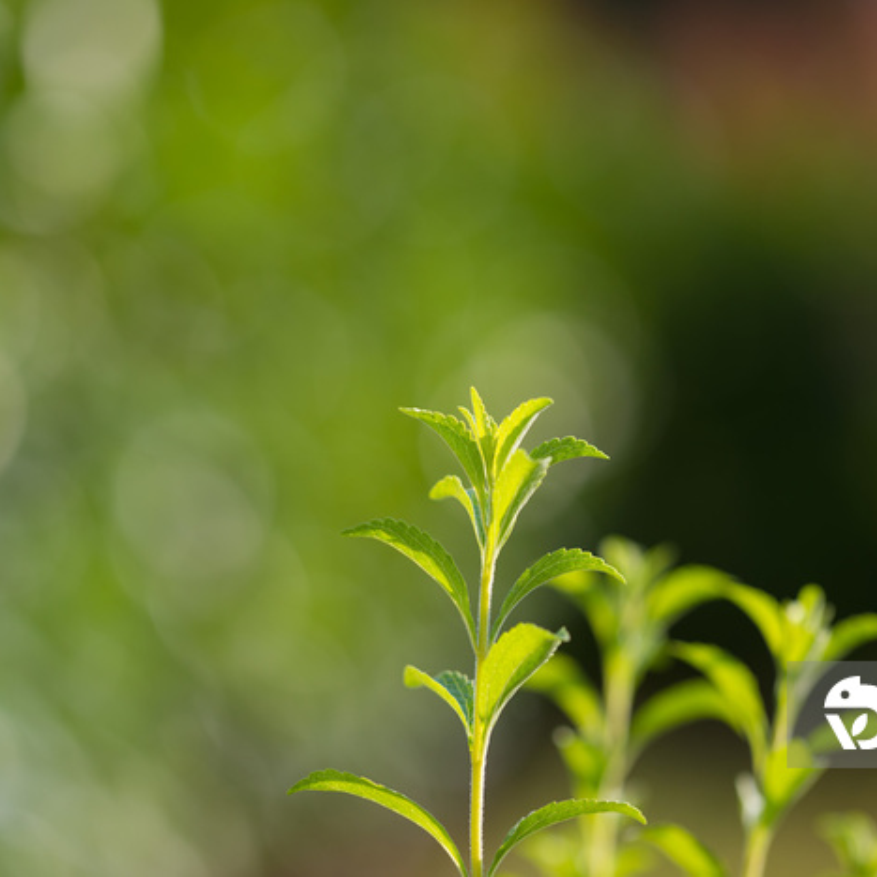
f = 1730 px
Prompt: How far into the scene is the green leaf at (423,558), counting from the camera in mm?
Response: 360

